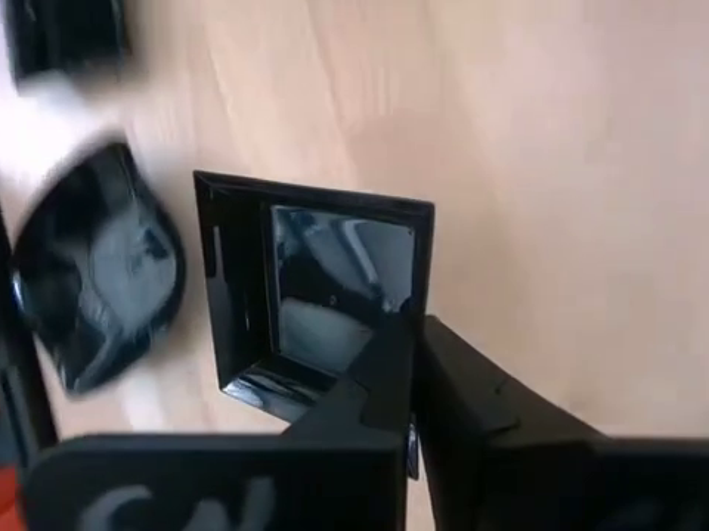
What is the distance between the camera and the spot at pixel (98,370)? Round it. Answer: I'd say 0.20 meters.
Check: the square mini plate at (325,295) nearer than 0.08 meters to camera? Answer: No
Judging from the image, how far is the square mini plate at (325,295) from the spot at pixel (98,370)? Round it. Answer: 0.13 meters or so.
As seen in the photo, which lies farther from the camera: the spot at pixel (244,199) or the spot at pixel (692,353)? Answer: It would be the spot at pixel (692,353).
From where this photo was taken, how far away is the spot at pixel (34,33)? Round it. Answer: About 0.22 meters from the camera.
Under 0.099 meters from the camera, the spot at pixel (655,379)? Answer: No
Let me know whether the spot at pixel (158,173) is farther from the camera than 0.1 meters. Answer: Yes
